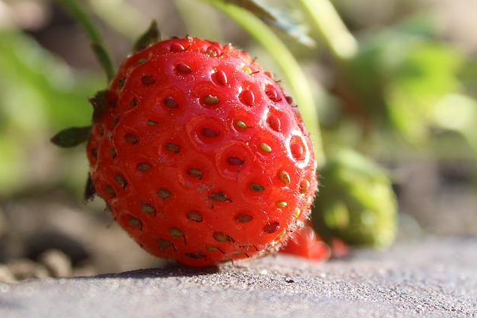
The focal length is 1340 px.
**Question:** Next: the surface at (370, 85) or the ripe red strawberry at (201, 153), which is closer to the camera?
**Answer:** The ripe red strawberry at (201, 153).

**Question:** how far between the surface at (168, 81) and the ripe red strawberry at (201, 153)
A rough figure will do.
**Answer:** 1 cm.

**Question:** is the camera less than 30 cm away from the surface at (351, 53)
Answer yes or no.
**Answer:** Yes.

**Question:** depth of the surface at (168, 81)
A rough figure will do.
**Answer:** 14 cm.

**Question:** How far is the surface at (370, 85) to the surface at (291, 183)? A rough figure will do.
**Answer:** 6 cm.

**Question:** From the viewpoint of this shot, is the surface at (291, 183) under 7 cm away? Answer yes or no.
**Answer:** No.

